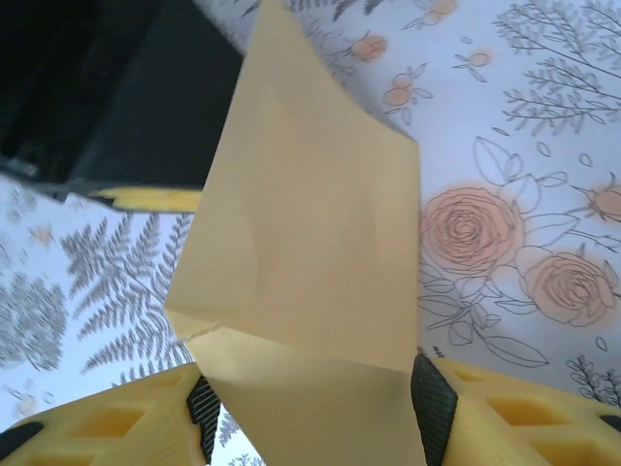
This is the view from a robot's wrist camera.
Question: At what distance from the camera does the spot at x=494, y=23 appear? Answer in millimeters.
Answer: 188 millimeters

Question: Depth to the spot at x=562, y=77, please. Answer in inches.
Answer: 6.6 inches

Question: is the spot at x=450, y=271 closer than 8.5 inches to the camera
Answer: Yes

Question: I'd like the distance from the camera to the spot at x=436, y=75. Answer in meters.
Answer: 0.187 meters

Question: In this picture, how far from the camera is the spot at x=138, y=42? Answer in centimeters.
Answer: 9.8 centimeters

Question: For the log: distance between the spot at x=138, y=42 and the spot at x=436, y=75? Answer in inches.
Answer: 5.6 inches

